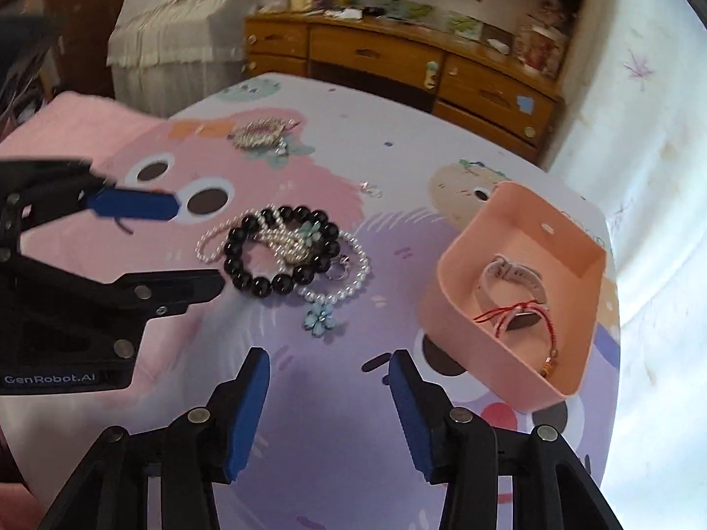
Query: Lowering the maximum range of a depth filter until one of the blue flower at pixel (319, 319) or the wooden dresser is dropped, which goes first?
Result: The wooden dresser
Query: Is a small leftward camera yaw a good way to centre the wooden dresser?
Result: No
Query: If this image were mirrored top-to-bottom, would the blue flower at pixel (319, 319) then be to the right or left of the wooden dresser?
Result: Left
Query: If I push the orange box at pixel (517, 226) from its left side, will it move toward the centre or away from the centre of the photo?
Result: Away from the centre
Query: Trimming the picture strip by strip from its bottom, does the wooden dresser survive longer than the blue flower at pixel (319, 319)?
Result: Yes
